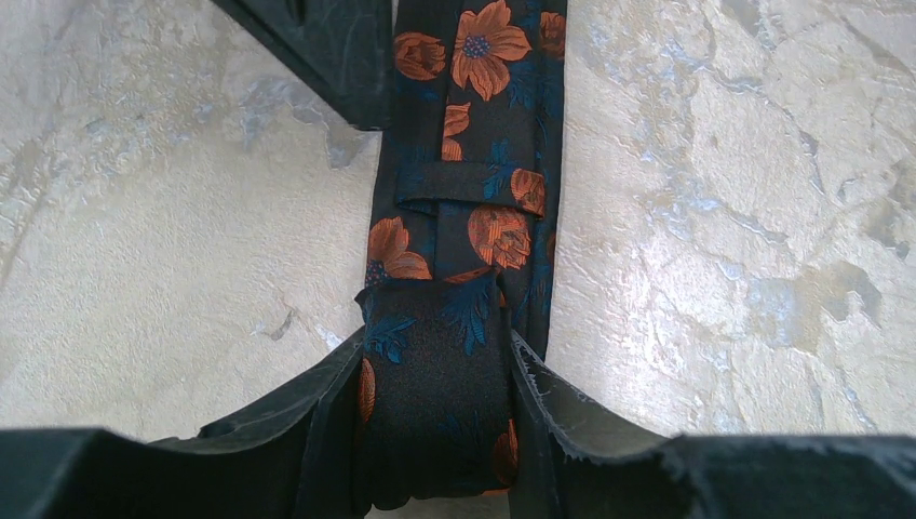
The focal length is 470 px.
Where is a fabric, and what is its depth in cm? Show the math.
Location: (466, 202)
Endpoints: (368, 247), (552, 262)
Apparent size = sqrt((552 - 368)^2 + (262 - 247)^2) = 185 px
Actual size ≈ 6.4 cm
Depth = focal length * actual size / apparent size = 470 * 6.4 / 185 = 16.3 cm
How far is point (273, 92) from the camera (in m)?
0.185
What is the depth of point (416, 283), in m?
0.132
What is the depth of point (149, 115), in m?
0.183
